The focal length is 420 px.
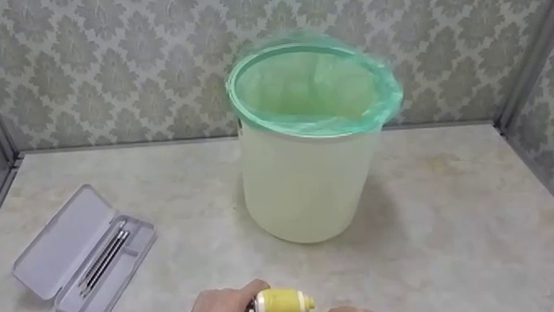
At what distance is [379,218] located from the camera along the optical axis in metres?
0.852

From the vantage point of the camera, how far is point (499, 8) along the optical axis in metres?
0.898

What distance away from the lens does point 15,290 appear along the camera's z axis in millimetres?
690

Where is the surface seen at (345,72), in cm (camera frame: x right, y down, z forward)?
(11.6, -14.5, 74.0)

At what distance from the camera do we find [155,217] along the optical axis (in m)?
0.815

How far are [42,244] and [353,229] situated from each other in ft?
1.795

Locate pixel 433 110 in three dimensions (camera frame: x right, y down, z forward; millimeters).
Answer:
(371, -114, 1069)

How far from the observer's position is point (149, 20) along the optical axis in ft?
2.578

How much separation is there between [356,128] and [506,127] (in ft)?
2.170

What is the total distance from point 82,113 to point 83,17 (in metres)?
0.243

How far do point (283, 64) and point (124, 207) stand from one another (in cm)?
41.8

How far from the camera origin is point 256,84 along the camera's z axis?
755mm

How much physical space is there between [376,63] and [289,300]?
1.267ft

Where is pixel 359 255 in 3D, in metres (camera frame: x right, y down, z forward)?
(0.139, 0.170, 0.787)

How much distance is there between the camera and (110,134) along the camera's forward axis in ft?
3.191

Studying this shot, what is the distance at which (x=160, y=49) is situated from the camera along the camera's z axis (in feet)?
2.740

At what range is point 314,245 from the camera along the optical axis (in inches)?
31.15
